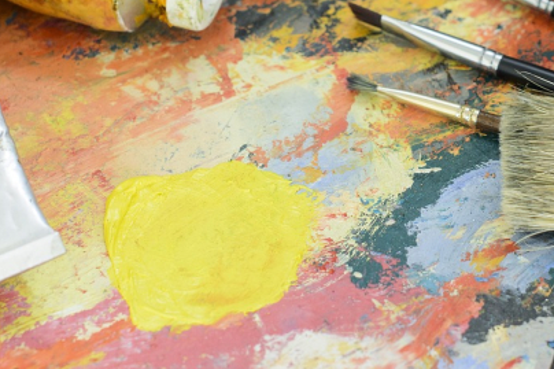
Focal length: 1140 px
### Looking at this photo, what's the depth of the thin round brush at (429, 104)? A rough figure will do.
About 13 inches

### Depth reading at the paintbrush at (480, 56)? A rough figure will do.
About 14 inches

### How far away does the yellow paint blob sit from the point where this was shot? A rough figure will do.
About 12 inches

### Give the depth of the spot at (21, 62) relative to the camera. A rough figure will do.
About 14 inches

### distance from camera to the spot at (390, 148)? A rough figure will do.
About 13 inches

